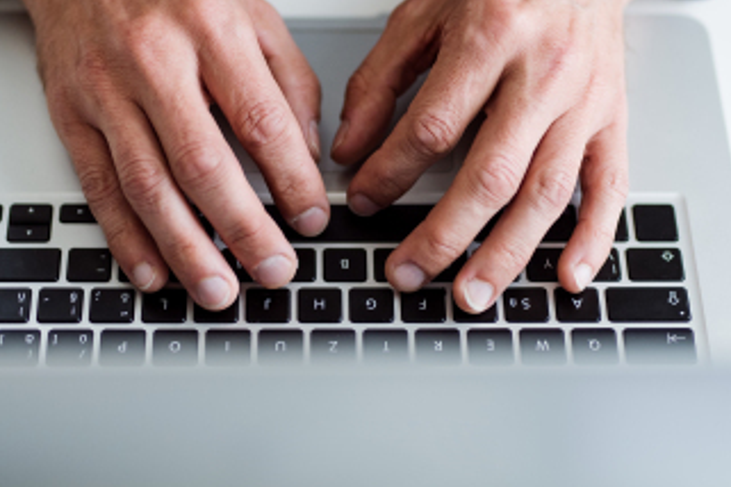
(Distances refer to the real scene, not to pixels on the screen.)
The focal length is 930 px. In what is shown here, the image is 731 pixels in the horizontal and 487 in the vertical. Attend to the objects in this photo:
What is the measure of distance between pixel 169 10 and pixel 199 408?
0.30 metres

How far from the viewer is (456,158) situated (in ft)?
1.74

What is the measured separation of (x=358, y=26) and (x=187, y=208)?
0.58 feet

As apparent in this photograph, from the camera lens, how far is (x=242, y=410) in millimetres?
307

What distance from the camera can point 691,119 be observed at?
1.80 ft

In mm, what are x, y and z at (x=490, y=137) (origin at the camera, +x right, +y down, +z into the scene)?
(67, -57, 499)

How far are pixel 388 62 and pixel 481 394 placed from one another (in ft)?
0.92

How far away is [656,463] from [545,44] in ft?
0.82

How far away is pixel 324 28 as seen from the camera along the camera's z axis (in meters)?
0.58

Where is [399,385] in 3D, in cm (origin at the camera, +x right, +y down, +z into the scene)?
(1, 4, 28)

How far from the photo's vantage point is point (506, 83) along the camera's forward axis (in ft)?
1.71

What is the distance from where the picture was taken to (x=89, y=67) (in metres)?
0.52

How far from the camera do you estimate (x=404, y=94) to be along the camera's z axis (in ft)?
1.82

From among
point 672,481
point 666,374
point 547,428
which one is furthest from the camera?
point 672,481

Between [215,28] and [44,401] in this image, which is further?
[215,28]

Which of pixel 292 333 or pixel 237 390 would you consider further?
pixel 292 333

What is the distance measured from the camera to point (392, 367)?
0.90 feet

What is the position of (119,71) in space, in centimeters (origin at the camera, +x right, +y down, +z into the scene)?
(-14, -10, 52)

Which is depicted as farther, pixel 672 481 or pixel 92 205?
pixel 92 205

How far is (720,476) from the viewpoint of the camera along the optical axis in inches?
15.6

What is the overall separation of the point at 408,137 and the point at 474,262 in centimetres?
7

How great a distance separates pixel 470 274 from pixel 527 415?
15 cm

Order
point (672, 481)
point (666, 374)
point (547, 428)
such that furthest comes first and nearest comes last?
point (672, 481)
point (547, 428)
point (666, 374)
